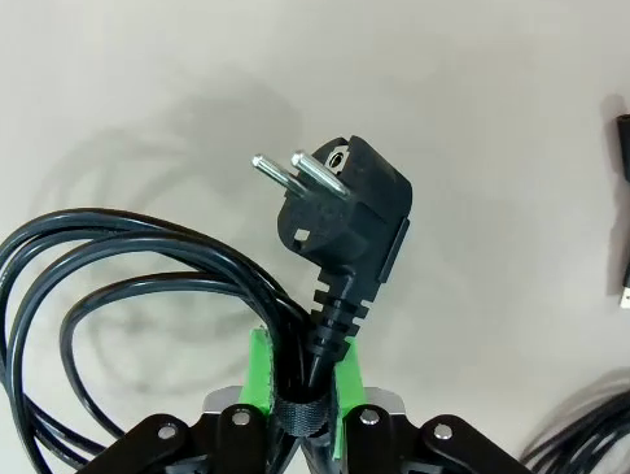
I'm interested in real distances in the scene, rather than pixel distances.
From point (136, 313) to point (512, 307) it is 17.8 centimeters.
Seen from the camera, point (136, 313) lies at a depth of 20.9 centimeters.
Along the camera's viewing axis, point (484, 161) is 18.3 centimeters out.
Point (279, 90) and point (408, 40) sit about 5.4 centimeters from each other.
